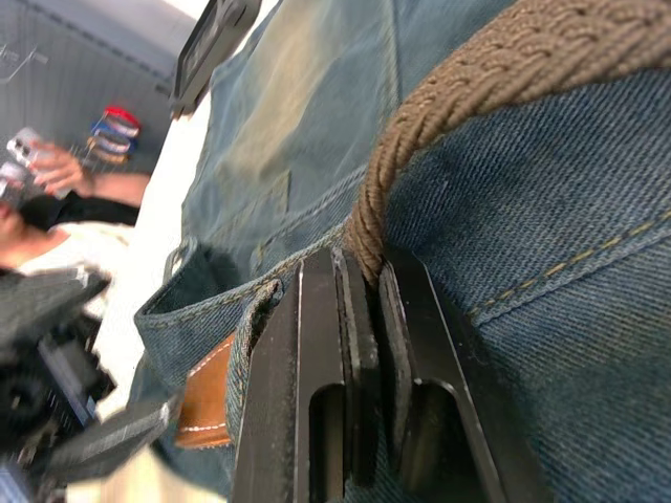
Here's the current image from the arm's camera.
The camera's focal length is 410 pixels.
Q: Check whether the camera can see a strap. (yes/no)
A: Yes
